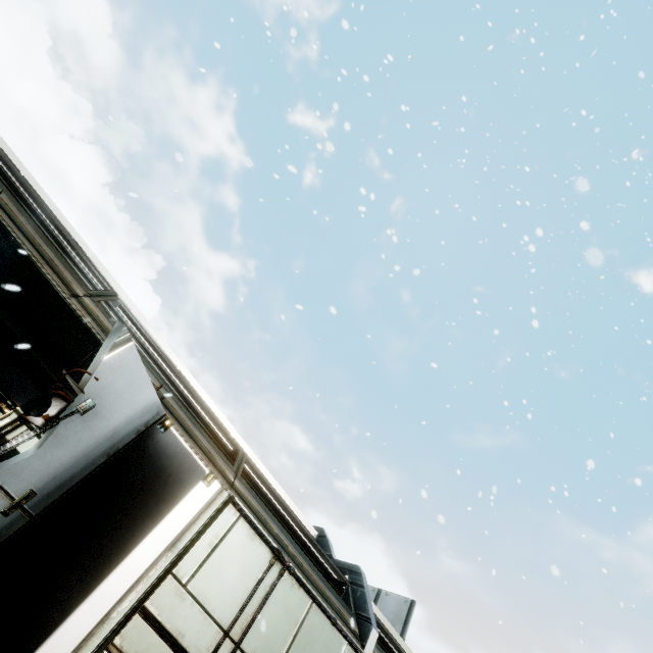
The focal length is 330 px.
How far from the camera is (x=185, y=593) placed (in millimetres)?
3947

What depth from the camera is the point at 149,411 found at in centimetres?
426

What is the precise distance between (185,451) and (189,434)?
1.32 ft

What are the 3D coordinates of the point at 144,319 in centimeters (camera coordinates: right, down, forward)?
(-427, -16, 765)

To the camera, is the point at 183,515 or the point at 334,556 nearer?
the point at 183,515

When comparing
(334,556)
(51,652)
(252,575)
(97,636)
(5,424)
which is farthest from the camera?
(5,424)

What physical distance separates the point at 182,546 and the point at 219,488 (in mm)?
780

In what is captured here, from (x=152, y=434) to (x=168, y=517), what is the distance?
108 centimetres

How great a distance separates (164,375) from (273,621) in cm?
434

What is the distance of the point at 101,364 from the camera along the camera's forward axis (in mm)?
3570

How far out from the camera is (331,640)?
4.85 m

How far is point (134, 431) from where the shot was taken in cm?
414

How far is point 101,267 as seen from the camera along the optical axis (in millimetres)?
7438

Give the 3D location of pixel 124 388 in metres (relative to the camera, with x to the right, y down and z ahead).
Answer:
(-2.40, 0.73, 3.88)

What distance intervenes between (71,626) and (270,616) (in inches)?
91.3

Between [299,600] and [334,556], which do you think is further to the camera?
[334,556]

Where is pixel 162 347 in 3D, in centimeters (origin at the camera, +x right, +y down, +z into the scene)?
(-387, 49, 771)

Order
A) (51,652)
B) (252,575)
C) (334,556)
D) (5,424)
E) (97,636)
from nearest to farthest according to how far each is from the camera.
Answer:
(51,652), (97,636), (252,575), (334,556), (5,424)

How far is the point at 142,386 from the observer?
4.07 meters

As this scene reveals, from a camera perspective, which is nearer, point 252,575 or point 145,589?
point 145,589

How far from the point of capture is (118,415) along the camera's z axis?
3910mm

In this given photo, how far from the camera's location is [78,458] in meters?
3.63

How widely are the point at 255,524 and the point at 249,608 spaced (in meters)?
0.95
